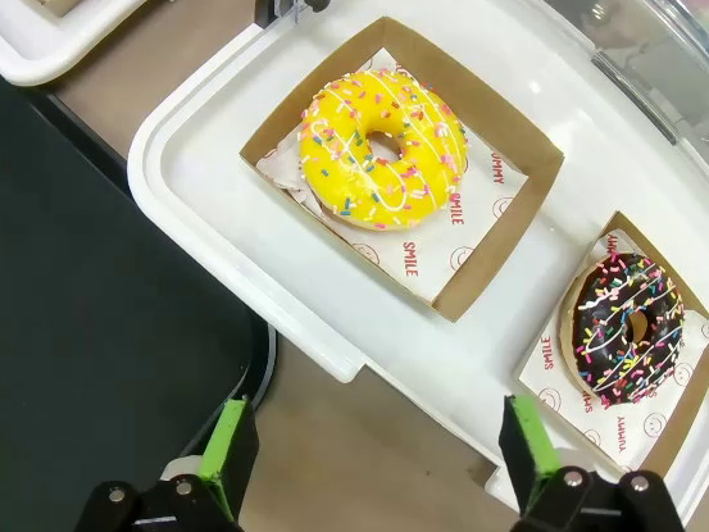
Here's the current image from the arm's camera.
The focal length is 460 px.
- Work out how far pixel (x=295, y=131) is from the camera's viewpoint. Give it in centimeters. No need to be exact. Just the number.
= 25
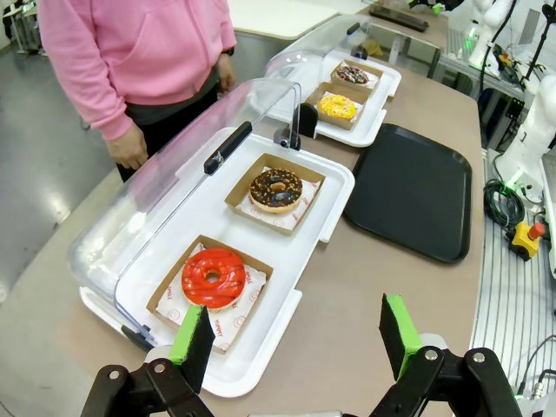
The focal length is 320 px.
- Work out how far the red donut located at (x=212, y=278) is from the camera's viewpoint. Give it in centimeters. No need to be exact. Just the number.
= 44
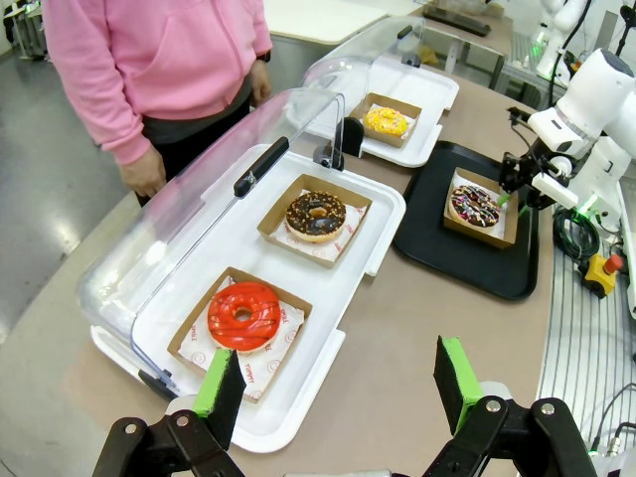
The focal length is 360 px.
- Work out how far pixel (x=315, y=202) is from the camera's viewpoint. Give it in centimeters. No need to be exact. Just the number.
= 56
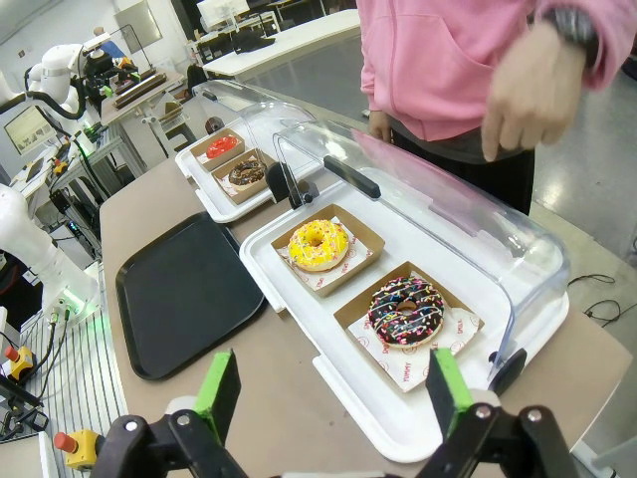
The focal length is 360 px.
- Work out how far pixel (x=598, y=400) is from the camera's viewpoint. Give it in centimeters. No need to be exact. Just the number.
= 29
